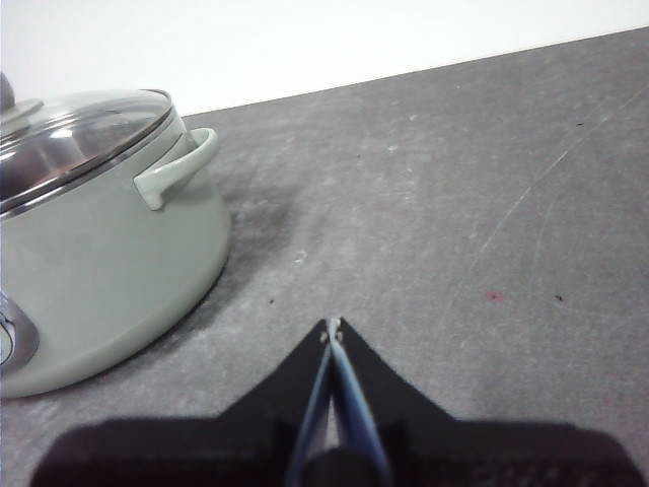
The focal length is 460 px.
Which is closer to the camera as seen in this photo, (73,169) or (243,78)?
(73,169)

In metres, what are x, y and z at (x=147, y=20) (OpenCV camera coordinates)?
(-0.310, -0.371, 0.771)

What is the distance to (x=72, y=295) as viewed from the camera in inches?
10.59

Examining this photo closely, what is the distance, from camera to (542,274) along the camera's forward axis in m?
0.298

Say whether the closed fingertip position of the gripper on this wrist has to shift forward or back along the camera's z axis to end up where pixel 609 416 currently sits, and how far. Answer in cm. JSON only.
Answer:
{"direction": "forward", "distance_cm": 8.0}

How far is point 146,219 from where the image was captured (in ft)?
0.950

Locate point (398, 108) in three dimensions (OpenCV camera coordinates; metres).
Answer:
(0.088, -0.180, 0.615)

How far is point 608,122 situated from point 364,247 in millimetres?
274

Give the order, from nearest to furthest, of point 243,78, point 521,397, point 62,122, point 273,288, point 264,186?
1. point 521,397
2. point 273,288
3. point 62,122
4. point 264,186
5. point 243,78

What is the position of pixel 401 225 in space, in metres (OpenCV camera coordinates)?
(0.058, -0.014, 0.384)

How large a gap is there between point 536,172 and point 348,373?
360 mm

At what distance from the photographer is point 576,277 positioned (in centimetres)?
28.9

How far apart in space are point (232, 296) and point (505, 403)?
213mm

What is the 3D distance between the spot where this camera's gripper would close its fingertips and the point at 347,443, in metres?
0.035

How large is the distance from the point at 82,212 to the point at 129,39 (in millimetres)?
666

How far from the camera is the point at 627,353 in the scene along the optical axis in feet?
0.780

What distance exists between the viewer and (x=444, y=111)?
1.854ft

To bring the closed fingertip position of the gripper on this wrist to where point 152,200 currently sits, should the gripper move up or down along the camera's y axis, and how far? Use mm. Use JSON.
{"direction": "up", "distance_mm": 52}

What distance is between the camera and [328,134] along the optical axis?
601 mm

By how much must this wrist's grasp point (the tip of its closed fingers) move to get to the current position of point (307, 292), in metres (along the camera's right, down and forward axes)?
(-0.018, 0.012, 0.208)

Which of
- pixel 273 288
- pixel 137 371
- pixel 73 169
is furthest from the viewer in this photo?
pixel 273 288

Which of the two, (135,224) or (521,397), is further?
(135,224)

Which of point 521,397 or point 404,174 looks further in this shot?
point 404,174

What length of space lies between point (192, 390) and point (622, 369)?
24.4 cm

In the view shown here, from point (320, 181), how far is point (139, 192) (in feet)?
0.776

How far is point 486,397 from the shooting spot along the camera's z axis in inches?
9.32

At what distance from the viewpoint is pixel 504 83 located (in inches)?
23.17
